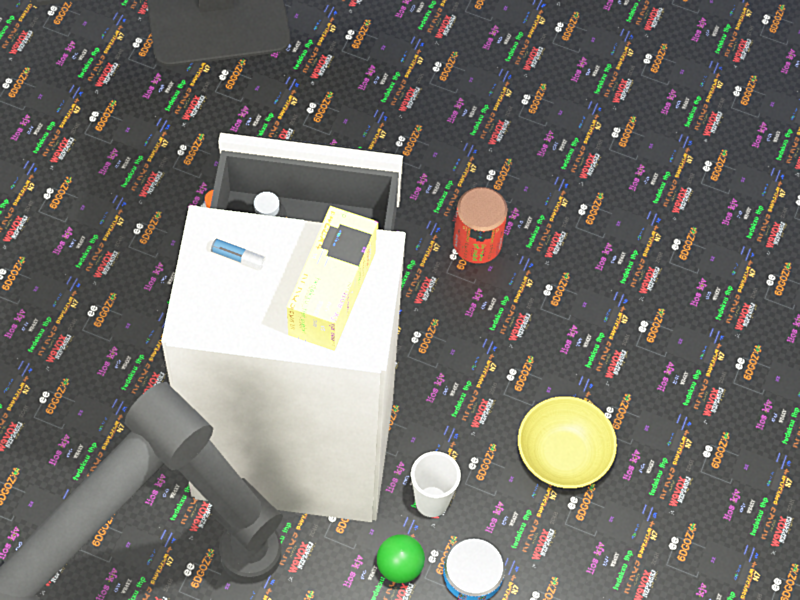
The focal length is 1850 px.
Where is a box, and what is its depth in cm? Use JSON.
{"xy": [332, 279], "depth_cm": 211.9}
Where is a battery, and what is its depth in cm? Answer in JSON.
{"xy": [238, 254], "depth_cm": 219.9}
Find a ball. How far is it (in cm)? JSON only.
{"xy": [400, 558], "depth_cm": 251.8}
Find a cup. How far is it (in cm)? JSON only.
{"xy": [434, 482], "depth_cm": 261.8}
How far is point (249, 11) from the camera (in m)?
2.984
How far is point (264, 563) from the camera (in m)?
2.540
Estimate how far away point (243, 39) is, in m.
2.959
